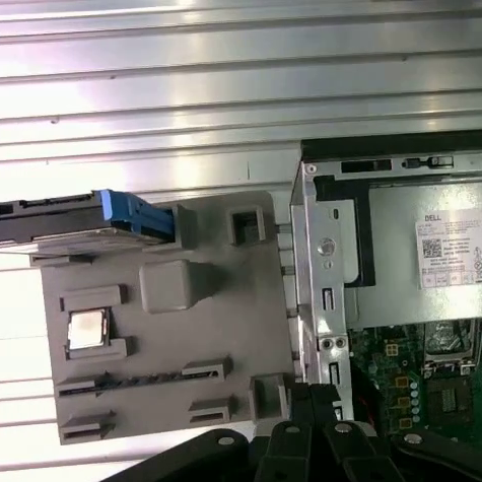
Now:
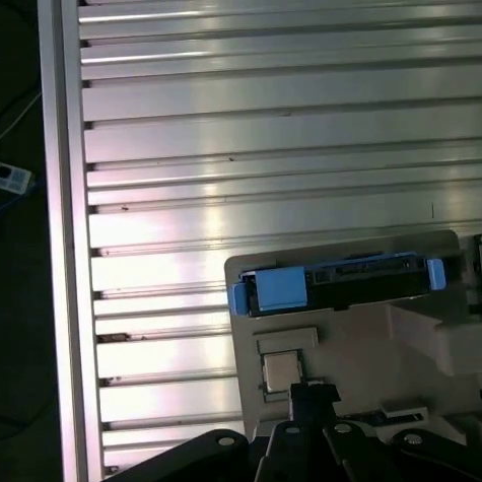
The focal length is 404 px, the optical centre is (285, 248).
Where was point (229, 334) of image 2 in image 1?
[44, 293]
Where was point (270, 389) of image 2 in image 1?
[73, 346]
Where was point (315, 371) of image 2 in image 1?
[122, 330]
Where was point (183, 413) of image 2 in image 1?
out of view
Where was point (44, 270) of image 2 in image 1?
out of view
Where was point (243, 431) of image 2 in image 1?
[52, 390]
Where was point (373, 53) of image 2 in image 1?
[195, 16]
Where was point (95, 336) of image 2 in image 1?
out of view
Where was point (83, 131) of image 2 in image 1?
out of view
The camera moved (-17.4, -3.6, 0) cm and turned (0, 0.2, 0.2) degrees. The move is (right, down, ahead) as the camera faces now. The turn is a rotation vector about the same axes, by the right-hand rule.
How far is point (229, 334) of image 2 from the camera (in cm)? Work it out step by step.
Same point in image 1: (44, 293)
Lens distortion: small
With the camera's turn undone = (44, 293) rotated by (0, -0.2, -0.2) degrees = (42, 294)
Parallax in x = 42 - 229 = -187 px
Pixels from centre = 42 - 285 = -243 px
Depth = (focal length * move right - pixels from centre * move ahead) / parallax = (404 * (-17.4) - (-243) * 0) / (-187) = (-7029.6 - 0) / (-187) = -7029.6 / (-187) = 37.6 cm
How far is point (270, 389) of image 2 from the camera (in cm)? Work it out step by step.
Same point in image 1: (73, 346)
Lens distortion: small
With the camera's turn undone = (73, 346) rotated by (0, -0.2, -0.2) degrees = (72, 347)
Parallax in x = 72 - 270 = -198 px
Pixels from centre = 72 - 285 = -213 px
Depth = (focal length * move right - pixels from centre * move ahead) / parallax = (404 * (-17.4) - (-213) * 0) / (-198) = (-7029.6 - 0) / (-198) = -7029.6 / (-198) = 35.5 cm
